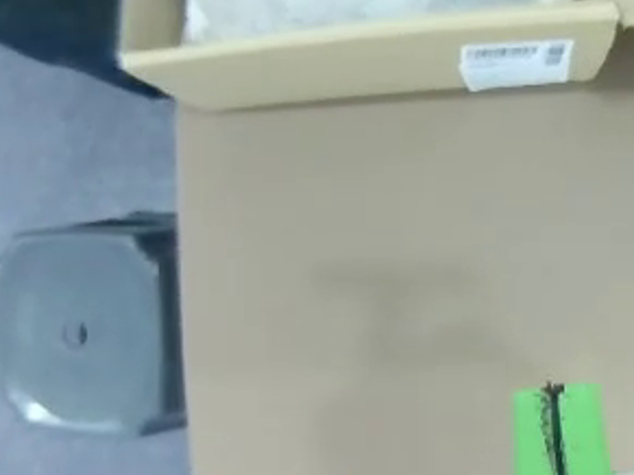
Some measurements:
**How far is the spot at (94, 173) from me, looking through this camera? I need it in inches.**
57.2 in

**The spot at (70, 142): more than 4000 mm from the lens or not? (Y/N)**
N

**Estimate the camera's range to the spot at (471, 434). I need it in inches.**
16.3 in

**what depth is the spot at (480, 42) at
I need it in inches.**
12.4 in

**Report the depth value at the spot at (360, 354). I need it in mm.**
429 mm

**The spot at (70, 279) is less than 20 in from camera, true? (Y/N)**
N

